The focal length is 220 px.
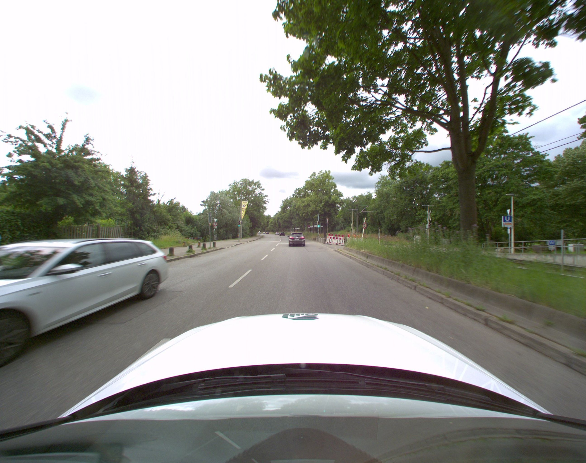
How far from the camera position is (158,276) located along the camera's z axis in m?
5.47

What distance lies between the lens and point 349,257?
488 inches

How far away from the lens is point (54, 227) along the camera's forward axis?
14.6 metres

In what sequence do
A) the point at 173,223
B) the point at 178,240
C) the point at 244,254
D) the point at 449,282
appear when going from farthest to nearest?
the point at 173,223, the point at 178,240, the point at 244,254, the point at 449,282

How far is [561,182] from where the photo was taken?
30.8 metres

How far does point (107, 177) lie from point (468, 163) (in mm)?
21911

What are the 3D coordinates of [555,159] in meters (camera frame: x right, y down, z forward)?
(34.94, -9.51, 29.68)

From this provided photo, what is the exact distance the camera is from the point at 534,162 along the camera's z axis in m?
24.9

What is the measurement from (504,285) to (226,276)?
7319mm

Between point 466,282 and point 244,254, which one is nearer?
point 466,282

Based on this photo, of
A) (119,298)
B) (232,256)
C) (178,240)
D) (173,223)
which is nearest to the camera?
(119,298)

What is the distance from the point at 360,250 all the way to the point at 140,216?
24242 mm

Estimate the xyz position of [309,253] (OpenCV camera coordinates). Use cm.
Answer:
(86, 159, 1487)

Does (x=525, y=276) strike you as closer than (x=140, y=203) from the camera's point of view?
Yes

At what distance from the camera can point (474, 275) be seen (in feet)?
14.8

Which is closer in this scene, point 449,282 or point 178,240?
point 449,282

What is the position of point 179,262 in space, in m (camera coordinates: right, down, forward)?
(-3.53, 0.96, 6.58)

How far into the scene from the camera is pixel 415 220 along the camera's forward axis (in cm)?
3821

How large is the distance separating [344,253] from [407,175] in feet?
19.6

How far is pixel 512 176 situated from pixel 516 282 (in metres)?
29.9

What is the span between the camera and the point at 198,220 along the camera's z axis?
161ft

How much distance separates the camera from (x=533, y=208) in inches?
924

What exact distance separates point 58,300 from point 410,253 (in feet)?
26.9
